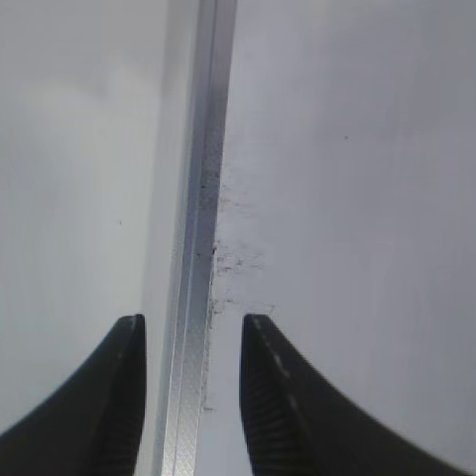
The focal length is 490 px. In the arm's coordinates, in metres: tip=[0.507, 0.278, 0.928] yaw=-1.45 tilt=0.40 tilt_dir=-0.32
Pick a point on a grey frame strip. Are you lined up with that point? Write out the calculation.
Grey frame strip: pixel (178, 431)
Where the gripper would land: (147, 290)
Error right in the picture ~ 0.015 m
Error up in the picture ~ -0.067 m
Picture right, in the arm's axes = (cos(yaw), sin(yaw)) = (cos(-1.45), sin(-1.45)) = (0.121, -0.993)
Picture up, in the arm's axes = (-sin(yaw), cos(yaw)) = (0.993, 0.121)
Move = error right * picture right + error up * picture up = 0.015 * (0.121, -0.993) + (-0.067) * (0.993, 0.121) = (-0.065, -0.023) m
Target = tip + move = (0.507, 0.278) + (-0.065, -0.023) = (0.442, 0.255) m
Distance to move = sqrt((-0.065)**2 + (-0.023)**2) = 0.069 m
Lined up (within 0.02 m)? 0.069 >= 0.02, so no
